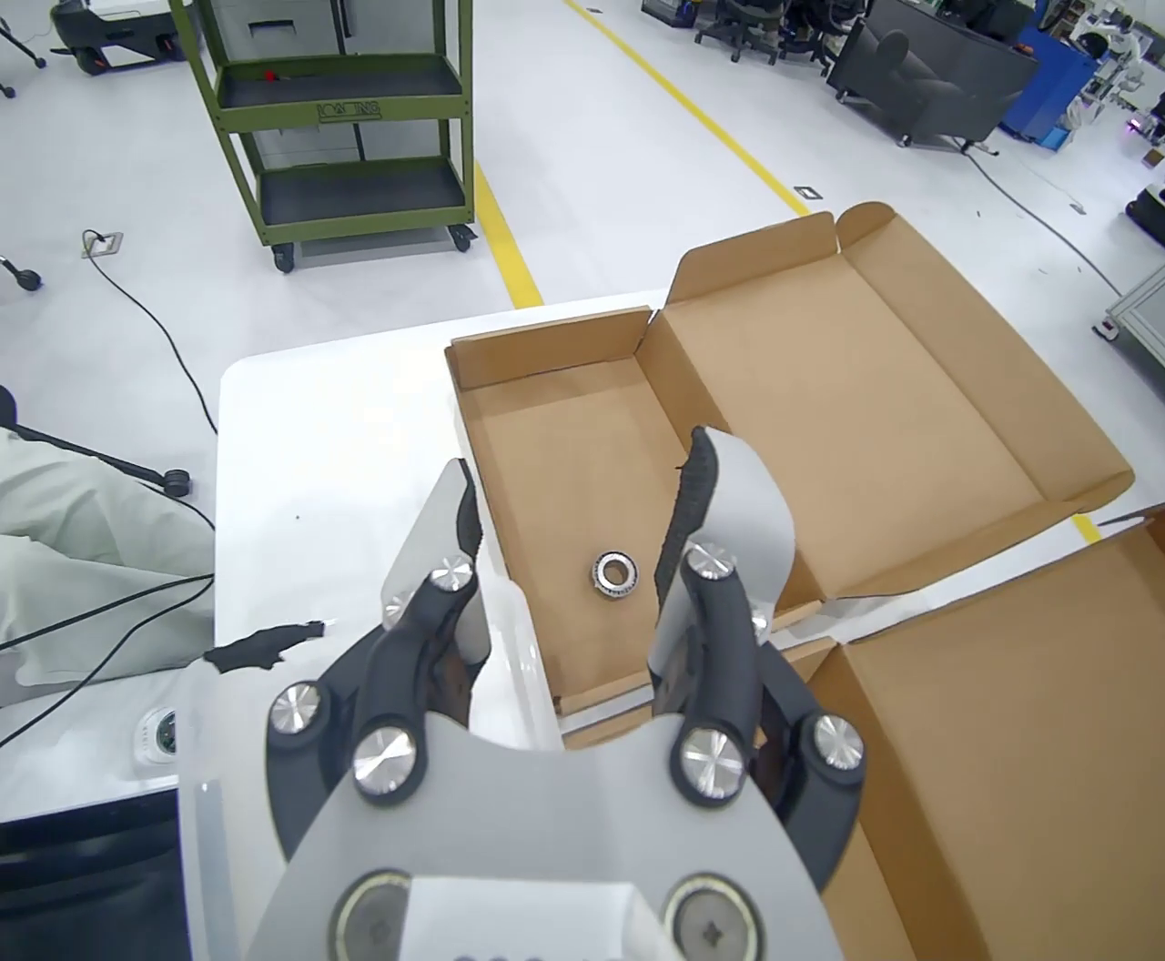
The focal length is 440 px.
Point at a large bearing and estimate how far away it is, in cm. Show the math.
Pixel: (616, 575)
Edges: (598, 590), (630, 558)
Size in pixels = √((630 − 598)² + (590 − 558)²) = 45 px
Real size ≈ 3.8 cm
Distance from the camera = focal length × real size ÷ size in pixels = 440 × 3.8 ÷ 45 = 37.2 cm
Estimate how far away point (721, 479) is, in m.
0.097
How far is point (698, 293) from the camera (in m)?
0.441
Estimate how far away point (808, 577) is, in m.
0.323
